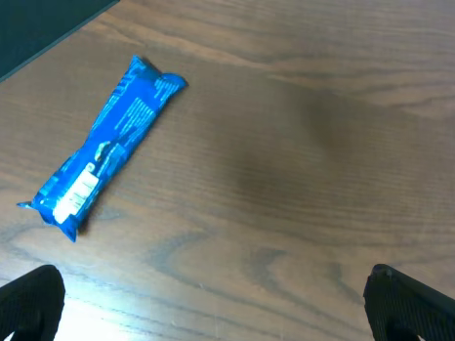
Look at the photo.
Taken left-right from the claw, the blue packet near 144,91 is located 6.1 centimeters left.
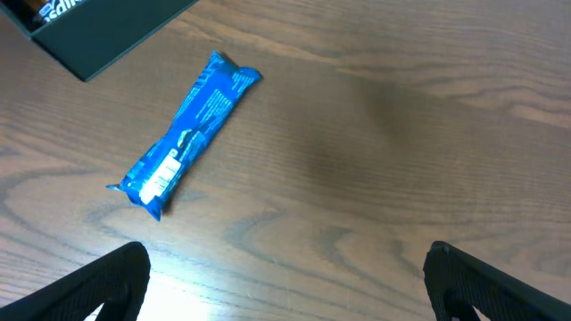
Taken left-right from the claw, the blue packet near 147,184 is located 12.6 centimeters left.
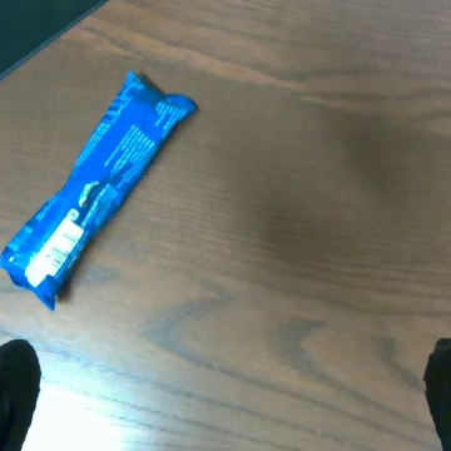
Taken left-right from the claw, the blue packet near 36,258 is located 12.6 centimeters left.
